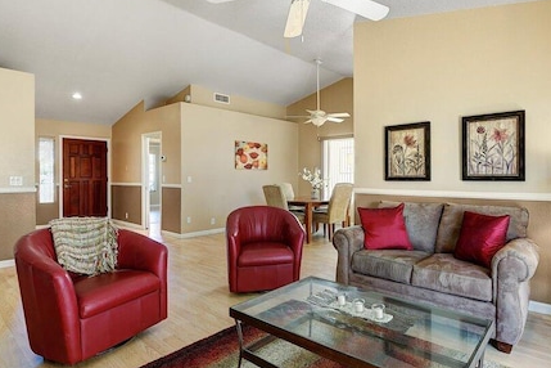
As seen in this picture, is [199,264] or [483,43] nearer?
[483,43]

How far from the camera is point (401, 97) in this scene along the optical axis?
3.55m

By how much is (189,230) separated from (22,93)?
322 cm

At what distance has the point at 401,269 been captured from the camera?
8.57 ft

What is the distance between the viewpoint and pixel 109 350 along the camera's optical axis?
2435 mm

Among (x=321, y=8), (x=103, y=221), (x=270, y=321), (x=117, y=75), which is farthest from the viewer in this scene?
(x=117, y=75)

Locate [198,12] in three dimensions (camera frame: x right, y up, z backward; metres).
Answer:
(-0.90, 2.06, -4.12)

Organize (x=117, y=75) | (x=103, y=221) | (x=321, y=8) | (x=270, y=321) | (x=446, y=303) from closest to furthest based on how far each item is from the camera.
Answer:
(x=270, y=321) → (x=446, y=303) → (x=103, y=221) → (x=321, y=8) → (x=117, y=75)

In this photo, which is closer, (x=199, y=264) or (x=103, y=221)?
(x=103, y=221)

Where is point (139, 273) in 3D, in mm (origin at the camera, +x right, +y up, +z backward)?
(-985, -659, -2601)

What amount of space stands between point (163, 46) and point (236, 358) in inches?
188

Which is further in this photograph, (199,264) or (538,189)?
(199,264)

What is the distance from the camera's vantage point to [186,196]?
21.3 ft

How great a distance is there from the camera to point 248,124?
7.37 m

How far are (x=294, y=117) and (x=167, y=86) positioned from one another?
3033mm

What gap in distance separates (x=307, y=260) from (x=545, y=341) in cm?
279

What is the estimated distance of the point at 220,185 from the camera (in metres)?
6.98

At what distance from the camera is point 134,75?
20.1 ft

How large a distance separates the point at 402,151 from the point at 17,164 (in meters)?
4.88

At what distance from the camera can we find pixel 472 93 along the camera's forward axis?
3.07 m

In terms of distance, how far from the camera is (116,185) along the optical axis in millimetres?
8106

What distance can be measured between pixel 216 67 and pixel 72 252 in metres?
4.43

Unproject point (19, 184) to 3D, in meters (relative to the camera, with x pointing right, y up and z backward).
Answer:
(-3.30, -0.01, -4.76)
